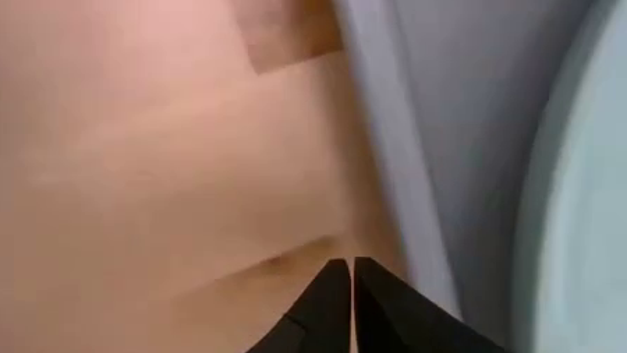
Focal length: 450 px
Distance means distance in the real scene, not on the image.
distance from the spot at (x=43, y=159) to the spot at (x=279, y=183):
5.8 centimetres
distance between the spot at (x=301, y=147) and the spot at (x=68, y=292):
6.8 centimetres
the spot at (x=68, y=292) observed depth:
10.8 centimetres
